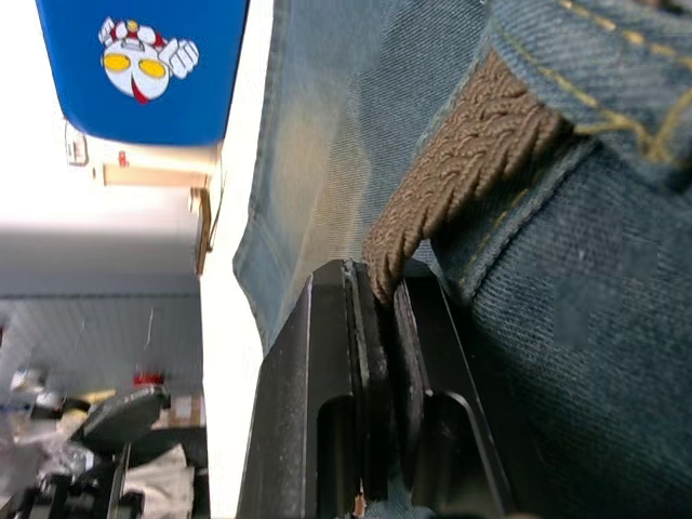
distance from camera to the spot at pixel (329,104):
206 millimeters
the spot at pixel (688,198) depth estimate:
53 millimeters
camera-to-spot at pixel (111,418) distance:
229 millimeters
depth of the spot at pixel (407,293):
72 millimeters
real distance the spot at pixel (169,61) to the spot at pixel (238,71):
81 millimeters
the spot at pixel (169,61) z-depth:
508 millimeters
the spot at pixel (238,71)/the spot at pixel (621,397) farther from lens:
the spot at pixel (238,71)
